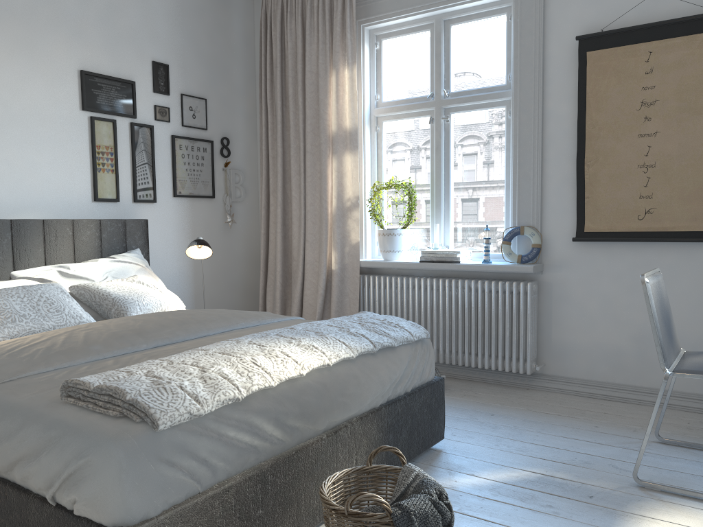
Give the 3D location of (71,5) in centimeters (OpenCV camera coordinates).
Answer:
(-161, -155, 350)

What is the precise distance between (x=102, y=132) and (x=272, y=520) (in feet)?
9.14

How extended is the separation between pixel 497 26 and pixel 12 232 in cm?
303

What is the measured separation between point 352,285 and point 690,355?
2169 millimetres

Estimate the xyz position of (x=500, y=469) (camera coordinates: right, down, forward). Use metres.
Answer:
(0.61, 0.79, 2.47)

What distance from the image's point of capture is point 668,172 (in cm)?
317

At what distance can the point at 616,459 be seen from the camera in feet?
8.39

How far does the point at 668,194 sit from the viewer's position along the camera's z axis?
10.4ft

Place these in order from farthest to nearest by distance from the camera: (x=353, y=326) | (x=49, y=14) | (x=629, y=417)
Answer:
(x=49, y=14)
(x=629, y=417)
(x=353, y=326)

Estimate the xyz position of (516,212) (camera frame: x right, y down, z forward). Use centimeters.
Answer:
(99, -37, 365)

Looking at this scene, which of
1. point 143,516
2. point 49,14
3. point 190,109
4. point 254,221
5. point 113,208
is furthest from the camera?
point 254,221

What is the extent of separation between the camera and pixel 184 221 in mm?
4238

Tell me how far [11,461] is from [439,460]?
162 cm

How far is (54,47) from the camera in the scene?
11.2 ft

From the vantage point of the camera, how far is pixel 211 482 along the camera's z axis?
5.19 ft

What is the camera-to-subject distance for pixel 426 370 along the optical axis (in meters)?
2.58

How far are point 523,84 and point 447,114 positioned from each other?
0.56 meters

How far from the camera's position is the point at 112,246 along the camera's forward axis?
3595 mm

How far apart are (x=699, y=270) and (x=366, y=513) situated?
250 cm

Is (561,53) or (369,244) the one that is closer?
(561,53)

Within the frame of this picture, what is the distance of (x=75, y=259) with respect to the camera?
3410 mm

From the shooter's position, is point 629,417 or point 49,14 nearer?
point 629,417
